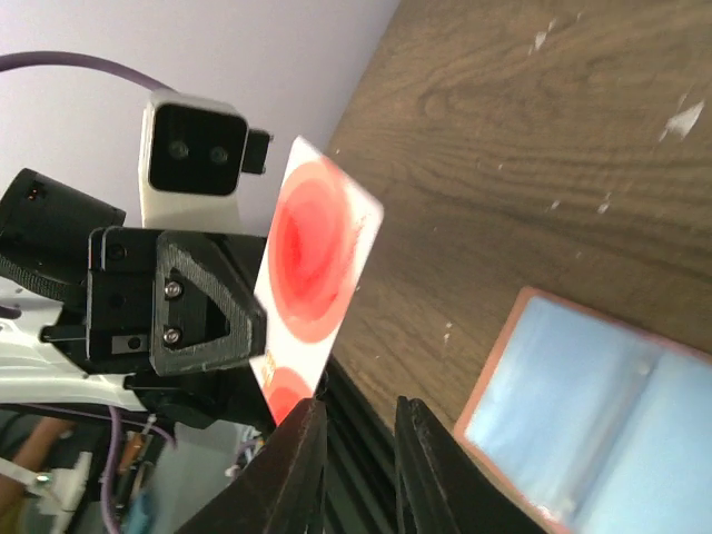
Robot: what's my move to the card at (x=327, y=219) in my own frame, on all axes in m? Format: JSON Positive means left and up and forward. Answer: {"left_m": 0.009, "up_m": 0.033, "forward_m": 0.041}
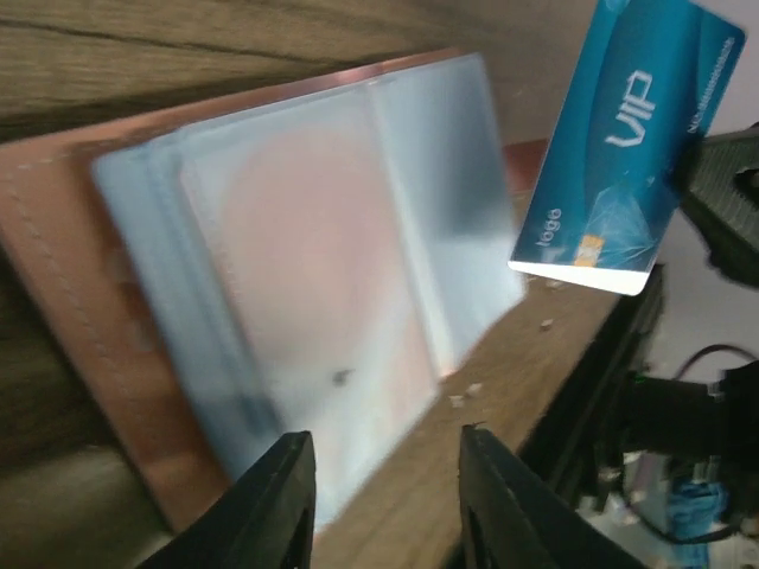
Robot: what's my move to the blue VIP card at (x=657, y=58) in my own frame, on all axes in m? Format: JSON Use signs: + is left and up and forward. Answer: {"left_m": -0.078, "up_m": 0.076, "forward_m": 0.076}
